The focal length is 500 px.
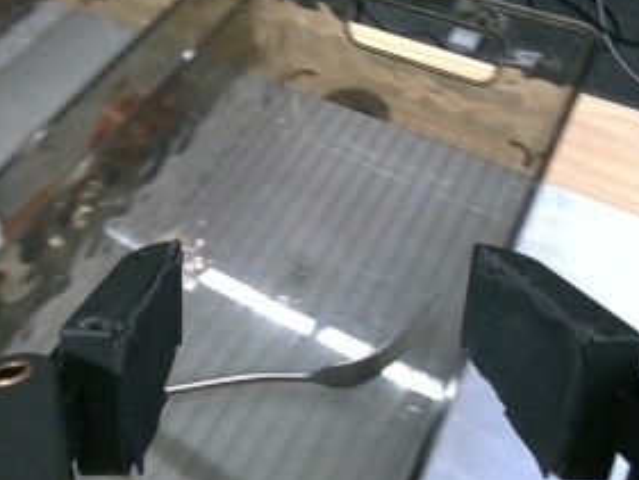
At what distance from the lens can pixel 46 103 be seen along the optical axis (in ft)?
0.976

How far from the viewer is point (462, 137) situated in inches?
11.00

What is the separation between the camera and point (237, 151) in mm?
277

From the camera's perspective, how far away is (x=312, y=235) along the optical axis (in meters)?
0.250

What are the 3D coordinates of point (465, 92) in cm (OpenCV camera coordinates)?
(7.7, -7.9, 27.0)

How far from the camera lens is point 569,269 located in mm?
243

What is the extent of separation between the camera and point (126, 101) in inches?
8.87

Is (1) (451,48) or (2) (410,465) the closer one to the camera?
(2) (410,465)

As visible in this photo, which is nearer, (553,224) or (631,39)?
(553,224)

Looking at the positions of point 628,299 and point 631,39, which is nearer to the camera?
point 628,299

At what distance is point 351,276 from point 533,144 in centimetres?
12.1

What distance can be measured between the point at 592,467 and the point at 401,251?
175 millimetres

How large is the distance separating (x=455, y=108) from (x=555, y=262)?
97 mm

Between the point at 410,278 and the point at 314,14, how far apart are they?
155mm

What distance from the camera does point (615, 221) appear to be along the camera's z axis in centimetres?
25.6

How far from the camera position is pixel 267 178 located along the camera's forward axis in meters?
0.267

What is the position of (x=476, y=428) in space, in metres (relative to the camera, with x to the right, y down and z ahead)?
(0.063, 0.076, 0.206)

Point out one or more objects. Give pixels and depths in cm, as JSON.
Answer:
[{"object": "fork", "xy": [303, 376], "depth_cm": 21.6}]
